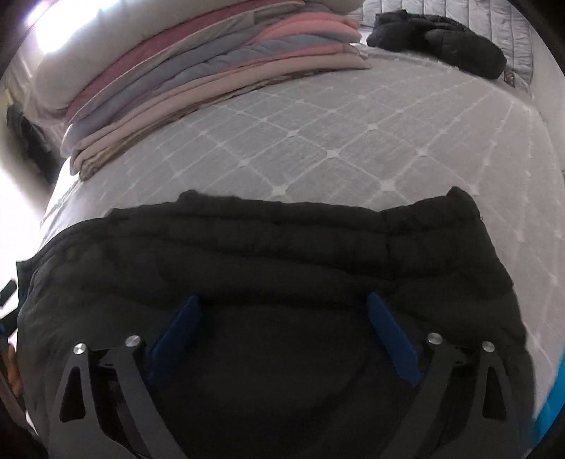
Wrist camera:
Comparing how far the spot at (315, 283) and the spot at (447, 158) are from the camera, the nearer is the spot at (315, 283).
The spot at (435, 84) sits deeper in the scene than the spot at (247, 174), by 2.9 in.
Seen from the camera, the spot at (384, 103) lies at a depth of 10.6 in.
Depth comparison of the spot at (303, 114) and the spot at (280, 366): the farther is the spot at (303, 114).
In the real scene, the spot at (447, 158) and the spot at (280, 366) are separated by 10.3 in, point to point.
